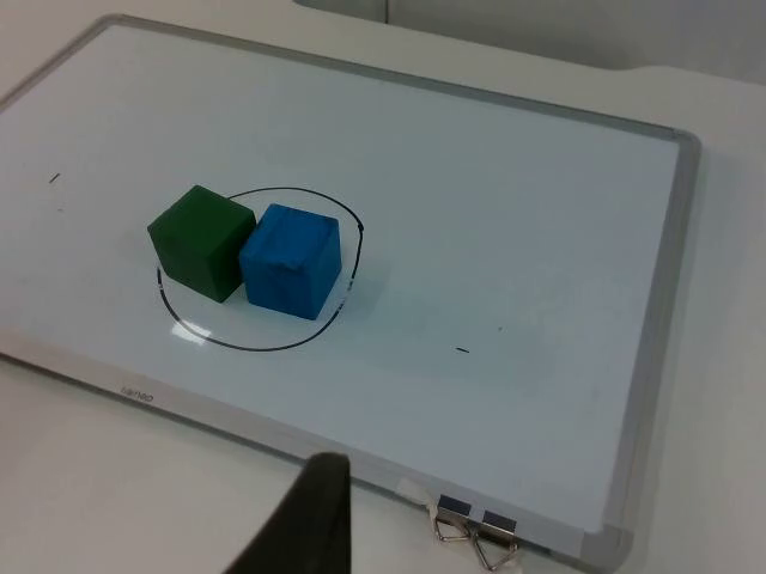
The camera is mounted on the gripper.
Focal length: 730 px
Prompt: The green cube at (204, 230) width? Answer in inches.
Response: 2.3 inches

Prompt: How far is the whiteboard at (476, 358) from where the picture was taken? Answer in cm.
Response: 46.4 centimetres

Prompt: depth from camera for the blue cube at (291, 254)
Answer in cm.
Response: 45.1 centimetres

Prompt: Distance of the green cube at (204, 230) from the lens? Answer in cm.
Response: 46.9 centimetres

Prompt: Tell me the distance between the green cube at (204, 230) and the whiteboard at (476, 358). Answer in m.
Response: 0.193 metres

